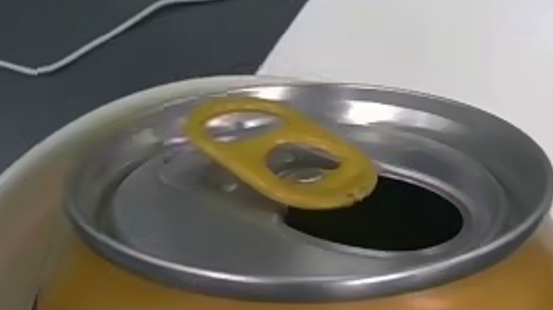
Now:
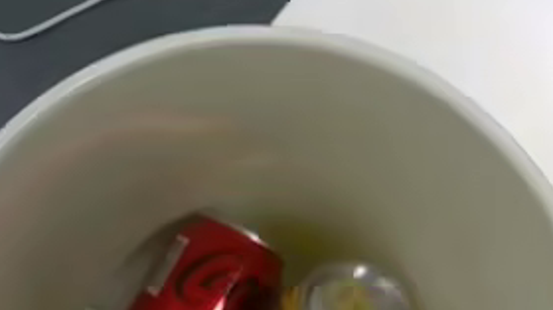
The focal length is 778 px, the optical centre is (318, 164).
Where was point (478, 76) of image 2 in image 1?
[479, 91]
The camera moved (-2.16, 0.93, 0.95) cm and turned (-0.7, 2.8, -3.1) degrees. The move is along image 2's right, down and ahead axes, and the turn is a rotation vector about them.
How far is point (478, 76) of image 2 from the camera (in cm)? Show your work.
Same point in image 1: (479, 91)
Lens distortion: small
Without the rotation = (479, 91) rotated by (0.7, -2.8, 3.1) degrees = (444, 90)
Disparity in x = 444 - 478 = -34 px
Pixels from centre = 444 - 318 = 126 px
Depth = (focal length * move right - pixels from centre * move ahead) / disparity = (778 * (-2.16) - 126 * 0.95) / (-34) = (-1680.48 - 119.7) / (-34) = -1800.18 / (-34) = 52.9 cm
